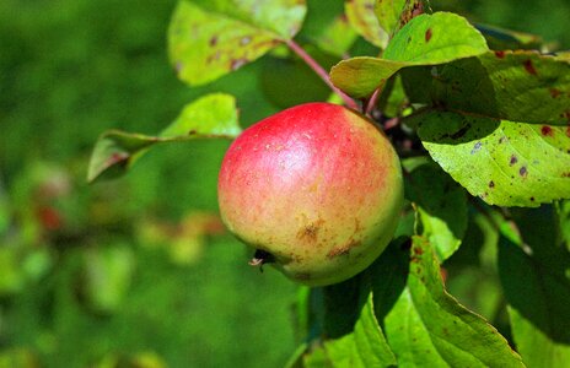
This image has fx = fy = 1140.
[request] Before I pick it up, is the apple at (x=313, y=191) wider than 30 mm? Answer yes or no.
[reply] Yes
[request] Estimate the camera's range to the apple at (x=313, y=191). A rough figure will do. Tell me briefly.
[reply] About 390 mm.
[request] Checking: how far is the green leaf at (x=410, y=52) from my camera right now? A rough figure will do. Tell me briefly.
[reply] Depth: 370 mm.
